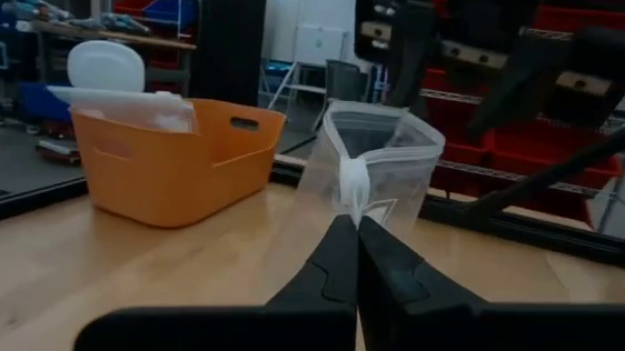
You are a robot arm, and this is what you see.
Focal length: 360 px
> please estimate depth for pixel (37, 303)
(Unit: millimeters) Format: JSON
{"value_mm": 285}
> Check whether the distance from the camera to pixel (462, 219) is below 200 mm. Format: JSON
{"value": false}
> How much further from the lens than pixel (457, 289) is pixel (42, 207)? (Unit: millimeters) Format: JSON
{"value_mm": 372}
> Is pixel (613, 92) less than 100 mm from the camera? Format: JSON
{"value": false}
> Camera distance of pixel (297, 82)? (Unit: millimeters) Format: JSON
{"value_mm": 4552}
